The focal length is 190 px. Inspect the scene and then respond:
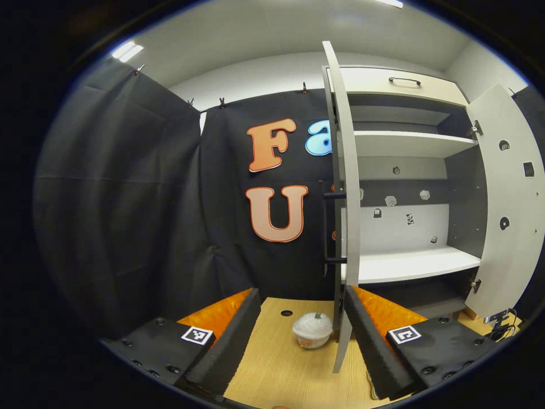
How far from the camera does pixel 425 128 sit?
53.6 centimetres

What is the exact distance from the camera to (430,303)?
0.37 metres

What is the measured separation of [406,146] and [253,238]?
942 mm

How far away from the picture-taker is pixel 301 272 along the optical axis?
987 millimetres

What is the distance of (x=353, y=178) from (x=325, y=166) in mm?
779

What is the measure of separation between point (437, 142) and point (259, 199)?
36.42 inches

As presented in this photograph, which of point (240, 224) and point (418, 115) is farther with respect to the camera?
point (240, 224)

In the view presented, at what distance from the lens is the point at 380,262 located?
479mm

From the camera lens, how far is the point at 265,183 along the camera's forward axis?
104.6cm

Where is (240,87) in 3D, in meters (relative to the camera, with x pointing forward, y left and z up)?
(1.196, 0.312, 1.081)

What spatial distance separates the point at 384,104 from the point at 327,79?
24.0 centimetres

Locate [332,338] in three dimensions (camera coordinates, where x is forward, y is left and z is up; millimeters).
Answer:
(498, -207, -598)

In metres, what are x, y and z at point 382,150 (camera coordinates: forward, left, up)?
(0.535, -0.384, 0.226)

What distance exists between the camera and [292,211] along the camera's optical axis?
0.99 metres

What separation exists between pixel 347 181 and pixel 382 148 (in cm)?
46.9

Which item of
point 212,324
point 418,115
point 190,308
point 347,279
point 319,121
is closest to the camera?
point 212,324

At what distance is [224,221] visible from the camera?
3.658ft

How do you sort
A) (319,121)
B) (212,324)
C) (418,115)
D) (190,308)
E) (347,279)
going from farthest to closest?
(319,121)
(190,308)
(418,115)
(347,279)
(212,324)

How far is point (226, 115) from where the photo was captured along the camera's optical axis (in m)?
1.16

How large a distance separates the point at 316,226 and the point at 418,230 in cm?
53.1

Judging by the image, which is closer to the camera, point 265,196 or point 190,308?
point 190,308

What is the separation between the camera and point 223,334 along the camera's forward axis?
0.07m

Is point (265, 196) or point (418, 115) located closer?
point (418, 115)
